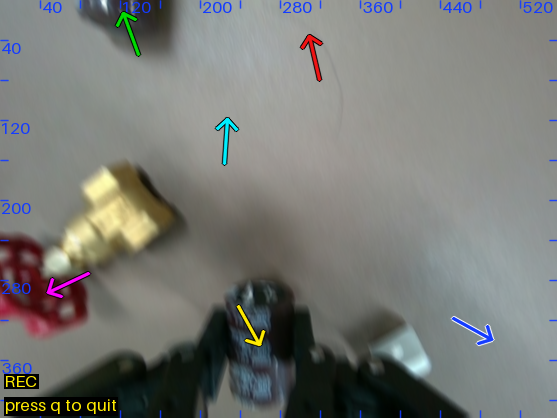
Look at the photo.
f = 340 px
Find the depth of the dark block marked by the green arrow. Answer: about 127 mm
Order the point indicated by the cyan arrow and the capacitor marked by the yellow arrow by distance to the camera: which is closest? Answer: the capacitor marked by the yellow arrow
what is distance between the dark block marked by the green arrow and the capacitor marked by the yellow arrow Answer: about 138 mm
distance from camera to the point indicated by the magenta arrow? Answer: about 145 mm
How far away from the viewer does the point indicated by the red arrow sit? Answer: about 146 mm
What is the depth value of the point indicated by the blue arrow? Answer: about 176 mm
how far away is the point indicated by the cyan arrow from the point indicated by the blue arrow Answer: about 175 mm
